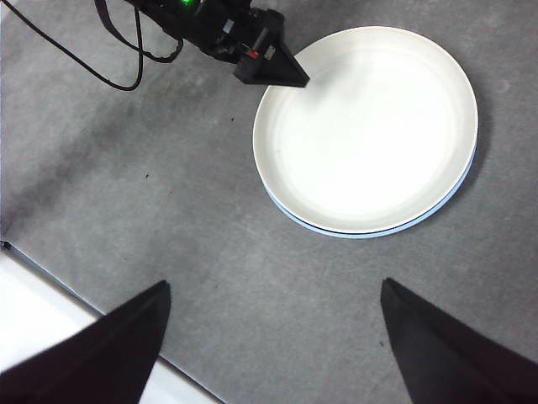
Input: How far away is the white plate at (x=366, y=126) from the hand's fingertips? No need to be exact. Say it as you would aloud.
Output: eleven inches
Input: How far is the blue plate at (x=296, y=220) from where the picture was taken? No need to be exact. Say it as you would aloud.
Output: fourteen inches
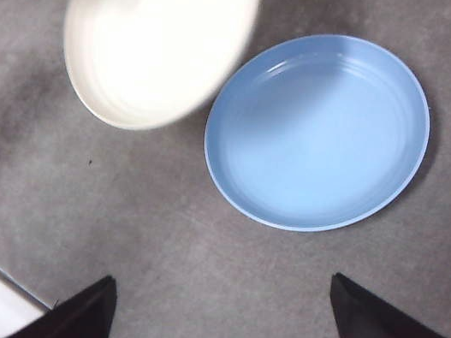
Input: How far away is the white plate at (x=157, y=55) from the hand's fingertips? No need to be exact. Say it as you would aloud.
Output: eleven inches
